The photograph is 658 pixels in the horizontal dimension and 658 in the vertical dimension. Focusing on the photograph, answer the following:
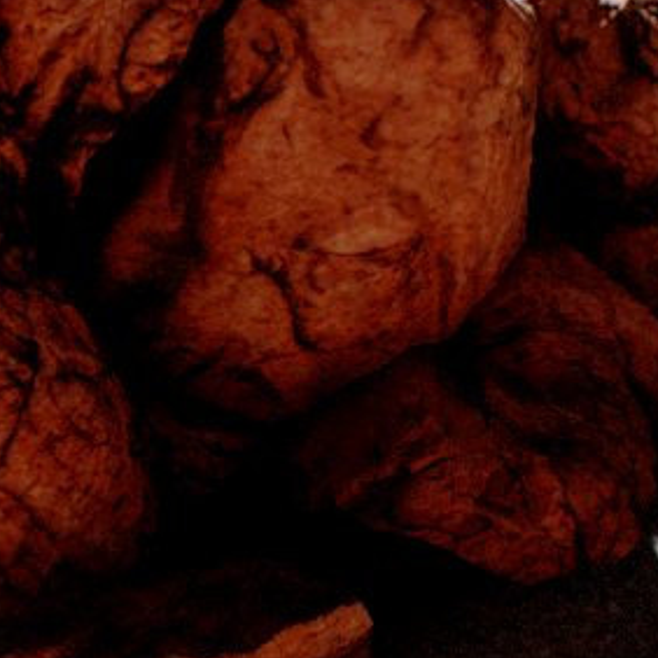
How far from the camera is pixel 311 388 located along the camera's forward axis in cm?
1848

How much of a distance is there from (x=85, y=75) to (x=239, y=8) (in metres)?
3.93

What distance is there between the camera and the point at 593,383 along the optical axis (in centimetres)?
1770

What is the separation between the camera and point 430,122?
1808cm

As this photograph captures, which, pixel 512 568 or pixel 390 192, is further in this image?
pixel 390 192

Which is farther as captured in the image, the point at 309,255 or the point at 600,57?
the point at 600,57

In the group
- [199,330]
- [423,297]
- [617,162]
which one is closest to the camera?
[199,330]

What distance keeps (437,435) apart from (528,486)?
207cm

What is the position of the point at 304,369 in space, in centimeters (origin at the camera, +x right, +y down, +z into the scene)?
(-67, 99, 1814)

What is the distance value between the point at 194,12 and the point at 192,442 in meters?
9.10

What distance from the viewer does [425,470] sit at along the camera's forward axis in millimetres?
15558

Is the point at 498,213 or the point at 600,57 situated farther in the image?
the point at 600,57

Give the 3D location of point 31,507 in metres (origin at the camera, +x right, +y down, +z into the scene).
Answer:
(-5.30, 3.16, 12.72)

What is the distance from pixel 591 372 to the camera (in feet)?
58.8

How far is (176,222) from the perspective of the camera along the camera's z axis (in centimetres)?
1664

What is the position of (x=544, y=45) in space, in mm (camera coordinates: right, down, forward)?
(6302, -8442, 23156)

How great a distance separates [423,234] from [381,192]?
1464 mm

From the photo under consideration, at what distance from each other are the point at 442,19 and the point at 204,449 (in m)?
11.6

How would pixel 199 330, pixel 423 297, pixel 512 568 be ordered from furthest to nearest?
pixel 423 297
pixel 199 330
pixel 512 568

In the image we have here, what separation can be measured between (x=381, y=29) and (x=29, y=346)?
1077 centimetres

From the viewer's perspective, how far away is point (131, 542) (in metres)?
14.0

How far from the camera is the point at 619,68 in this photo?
2520 cm

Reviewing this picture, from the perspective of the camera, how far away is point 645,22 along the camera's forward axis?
26.0 meters
